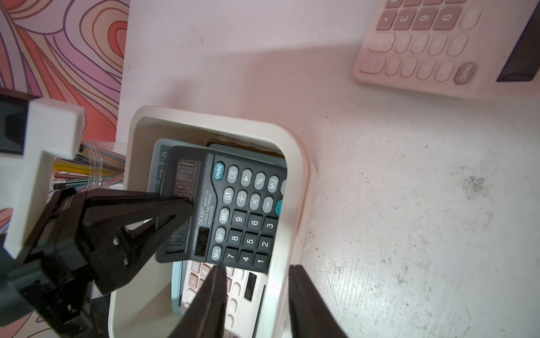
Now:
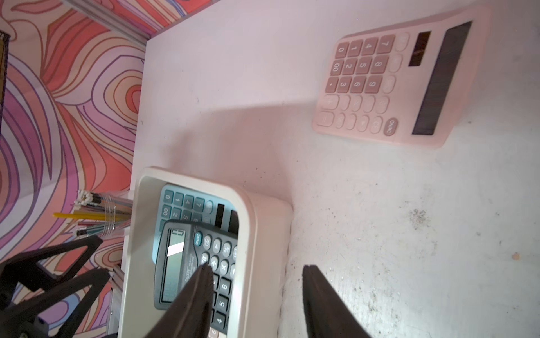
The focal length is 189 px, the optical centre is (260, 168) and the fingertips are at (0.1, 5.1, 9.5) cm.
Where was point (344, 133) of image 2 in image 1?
[397, 82]
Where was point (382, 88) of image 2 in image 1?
[460, 22]
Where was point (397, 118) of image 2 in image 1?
[477, 62]
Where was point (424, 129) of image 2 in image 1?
[515, 75]
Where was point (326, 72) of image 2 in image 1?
[380, 4]
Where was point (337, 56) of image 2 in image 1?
out of view
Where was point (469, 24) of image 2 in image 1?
out of view
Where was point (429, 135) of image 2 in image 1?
[524, 81]
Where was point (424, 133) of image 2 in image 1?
[515, 80]
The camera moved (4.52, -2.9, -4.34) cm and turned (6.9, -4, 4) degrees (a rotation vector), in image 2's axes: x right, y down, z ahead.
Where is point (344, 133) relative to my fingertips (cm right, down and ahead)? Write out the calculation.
Same point in image 1: (397, 82)
Lens distortion: small
Without the rotation = (397, 82) rotated by (-6.9, 4, -4) degrees = (405, 95)
Parallax in x = 405 - 344 = 61 px
Pixels from centre = 405 - 260 = 145 px
Depth = (focal length * move right - pixels from centre * move ahead) / parallax = (189 * 4.52 - 145 * (-4.34)) / 61 = (854.28 - (-629.3)) / 61 = 1483.58 / 61 = 24.3 cm
Right of the camera: about 10.8 cm
Down from the camera: about -4.2 cm
Offset = (right, down, depth) - fingertips = (10.8, -4.2, 24.3) - (0.1, 5.1, 9.5) = (10.7, -9.3, 14.8) cm
Between the fingers? no
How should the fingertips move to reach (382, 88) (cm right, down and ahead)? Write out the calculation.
Same point in image 1: (460, 22)
Lens distortion: small
Without the rotation = (460, 22) rotated by (-6.9, 4, -4) degrees = (460, 33)
Parallax in x = 460 - 382 = 78 px
Pixels from centre = 460 - 260 = 200 px
Depth = (focal length * move right - pixels from centre * move ahead) / parallax = (189 * 4.52 - 200 * (-4.34)) / 78 = (854.28 - (-868)) / 78 = 1722.28 / 78 = 22.1 cm
Right of the camera: about 14.3 cm
Down from the camera: about -8.8 cm
Offset = (right, down, depth) - fingertips = (14.3, -8.8, 22.1) - (0.1, 5.1, 9.5) = (14.2, -13.9, 12.6) cm
Between the fingers? no
